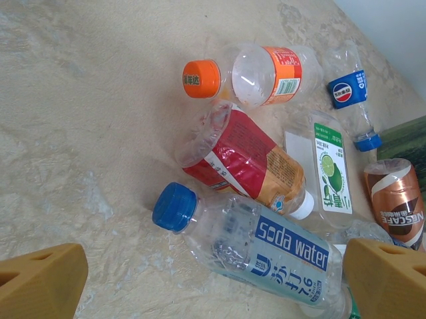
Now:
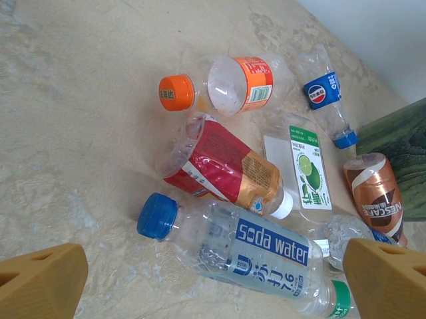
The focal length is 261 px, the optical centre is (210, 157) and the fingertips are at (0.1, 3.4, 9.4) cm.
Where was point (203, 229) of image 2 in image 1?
[218, 224]
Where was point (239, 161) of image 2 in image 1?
[264, 155]
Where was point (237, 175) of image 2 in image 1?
[261, 170]
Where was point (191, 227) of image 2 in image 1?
[207, 221]
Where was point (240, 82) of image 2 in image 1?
[268, 72]
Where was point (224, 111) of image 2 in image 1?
[249, 103]
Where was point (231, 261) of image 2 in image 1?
[250, 260]
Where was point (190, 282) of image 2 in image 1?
[202, 278]
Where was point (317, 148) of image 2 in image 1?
[341, 149]
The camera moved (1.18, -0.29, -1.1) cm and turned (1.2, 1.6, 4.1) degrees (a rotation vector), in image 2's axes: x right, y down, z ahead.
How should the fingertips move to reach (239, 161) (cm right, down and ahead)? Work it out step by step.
Same point in image 1: (264, 155)
Lens distortion: small
Without the rotation = (264, 155) rotated by (-1.2, -1.6, -4.1) degrees = (256, 157)
Shift in x = 256 - 239 = 17 px
Pixels from centre = 256 - 210 = 46 px
Depth = (focal length · move right - pixels from centre · move ahead) / shift = (261 · 1.18 - 46 · (-1.1)) / 17 = (307.98 - (-50.6)) / 17 = 358.58 / 17 = 21.1 cm
Right of the camera = (x - centre x) · depth / focal length = (239 - 210) · 21.1 / 261 = 2.3 cm
Down from the camera = (y - centre y) · depth / focal length = (161 - 157) · 21.1 / 261 = 0.3 cm
From the fingertips = (right, down, depth) - fingertips = (2.3, 0.3, 21.1) - (0.1, 3.4, 9.4) = (2.2, -3.1, 11.7) cm
Between the fingers? no
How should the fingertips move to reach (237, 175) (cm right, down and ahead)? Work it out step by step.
Same point in image 1: (261, 170)
Lens distortion: small
Without the rotation = (261, 170) rotated by (-1.2, -1.6, -4.1) degrees = (255, 172)
Shift in x = 255 - 237 = 18 px
Pixels from centre = 255 - 210 = 45 px
Depth = (focal length · move right - pixels from centre · move ahead) / shift = (261 · 1.18 - 45 · (-1.1)) / 18 = (307.98 - (-49.5)) / 18 = 357.48 / 18 = 19.9 cm
Right of the camera = (x - centre x) · depth / focal length = (237 - 210) · 19.9 / 261 = 2.1 cm
Down from the camera = (y - centre y) · depth / focal length = (175 - 157) · 19.9 / 261 = 1.4 cm
From the fingertips = (right, down, depth) - fingertips = (2.1, 1.4, 19.9) - (0.1, 3.4, 9.4) = (2.0, -2.0, 10.5) cm
Between the fingers? no
